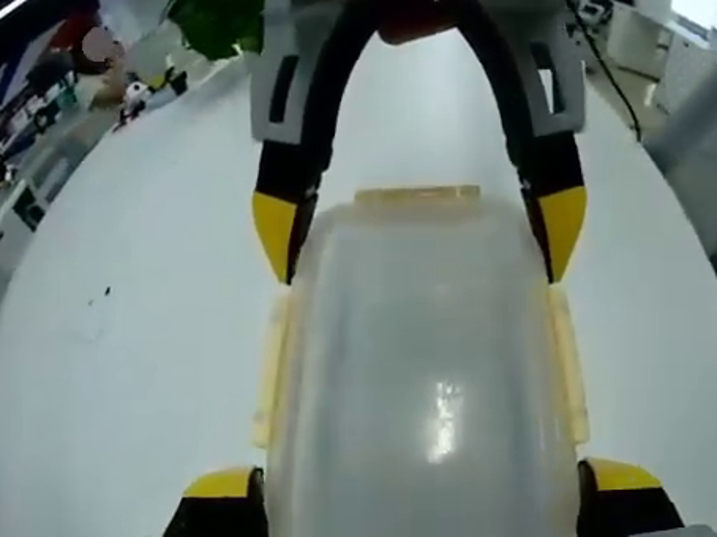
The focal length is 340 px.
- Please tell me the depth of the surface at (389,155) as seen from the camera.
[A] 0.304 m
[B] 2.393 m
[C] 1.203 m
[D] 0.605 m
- A
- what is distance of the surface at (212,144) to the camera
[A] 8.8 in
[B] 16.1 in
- B
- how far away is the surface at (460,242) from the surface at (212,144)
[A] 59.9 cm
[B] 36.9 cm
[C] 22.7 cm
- B
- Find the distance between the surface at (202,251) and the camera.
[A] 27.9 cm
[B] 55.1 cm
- A
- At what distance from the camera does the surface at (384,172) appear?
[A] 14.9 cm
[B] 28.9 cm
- B
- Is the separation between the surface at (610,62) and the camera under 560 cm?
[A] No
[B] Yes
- B
